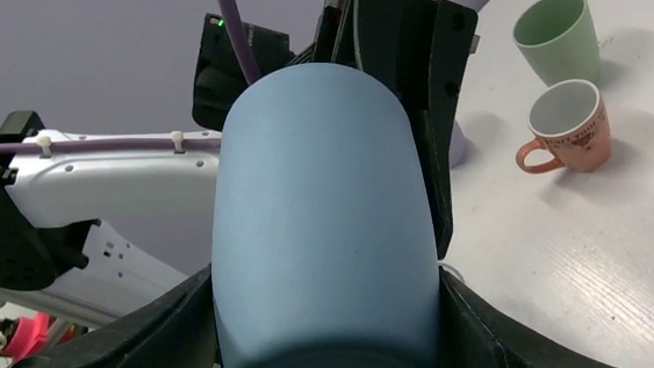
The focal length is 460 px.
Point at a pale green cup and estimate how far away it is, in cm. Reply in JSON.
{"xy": [551, 17], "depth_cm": 52.5}
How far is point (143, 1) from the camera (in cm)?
61.5
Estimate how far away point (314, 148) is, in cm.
13.0
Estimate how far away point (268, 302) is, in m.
0.108
